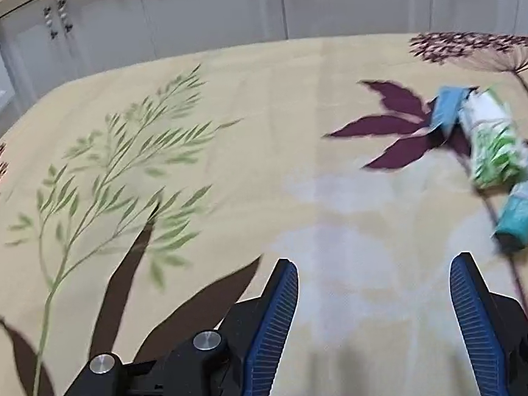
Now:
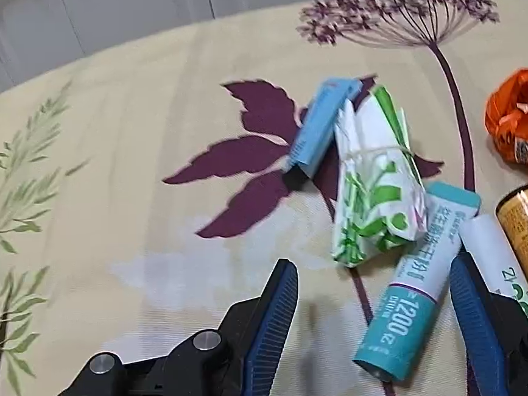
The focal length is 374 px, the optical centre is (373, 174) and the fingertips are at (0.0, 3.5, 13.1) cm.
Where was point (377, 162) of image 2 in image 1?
[496, 127]
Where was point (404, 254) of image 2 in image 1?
[516, 182]
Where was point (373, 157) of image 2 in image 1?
[493, 125]
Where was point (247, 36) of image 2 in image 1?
[369, 51]
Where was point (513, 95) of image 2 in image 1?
out of view
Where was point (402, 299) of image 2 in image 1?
[520, 201]
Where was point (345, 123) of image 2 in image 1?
[471, 104]
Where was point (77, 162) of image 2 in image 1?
[232, 119]
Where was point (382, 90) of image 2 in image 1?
[491, 89]
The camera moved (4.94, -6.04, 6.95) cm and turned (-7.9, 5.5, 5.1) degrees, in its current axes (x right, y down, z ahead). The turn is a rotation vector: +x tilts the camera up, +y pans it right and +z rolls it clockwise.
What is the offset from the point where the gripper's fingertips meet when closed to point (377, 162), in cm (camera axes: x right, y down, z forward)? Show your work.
Match in image 1: (496, 127)
Lens distortion: small
With the camera's turn undone = (496, 127) rotated by (7.9, -5.5, -5.1) degrees = (453, 66)
Shift in y = 66 - 162 = -96 px
Pixels from centre = 66 - 174 = -108 px
Depth = (focal length * move down - pixels from centre * move ahead) / shift = (374 * (-6.04) - (-108) * 6.95) / (-96) = (-2258.96 - (-750.6)) / (-96) = -1508.36 / (-96) = 15.7 cm
Right of the camera = (x - centre x) * depth / focal length = (377 - 373) * 15.7 / 374 = 0.2 cm
Down from the camera = (y - centre y) * depth / focal length = (162 - 174) * 15.7 / 374 = -0.5 cm
From the fingertips = (right, down, depth) - fingertips = (0.2, -0.5, 15.7) - (0.0, 3.5, 13.1) = (0.2, -4.0, 2.6) cm
Between the fingers? no
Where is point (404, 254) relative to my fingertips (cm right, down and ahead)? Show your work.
Match in image 1: (516, 182)
Lens distortion: small
With the camera's turn undone = (516, 182) rotated by (7.9, -5.5, -5.1) degrees = (475, 120)
Shift in y = 120 - 254 = -134 px
Pixels from centre = 120 - 174 = -54 px
Depth = (focal length * move down - pixels from centre * move ahead) / shift = (374 * (-6.04) - (-54) * 6.95) / (-134) = (-2258.96 - (-375.3)) / (-134) = -1883.66 / (-134) = 14.1 cm
Right of the camera = (x - centre x) * depth / focal length = (404 - 373) * 14.1 / 374 = 1.2 cm
Down from the camera = (y - centre y) * depth / focal length = (254 - 174) * 14.1 / 374 = 3.0 cm
From the fingertips = (right, down, depth) - fingertips = (1.2, 3.0, 14.1) - (0.0, 3.5, 13.1) = (1.2, -0.5, 1.0) cm
Between the fingers? maybe
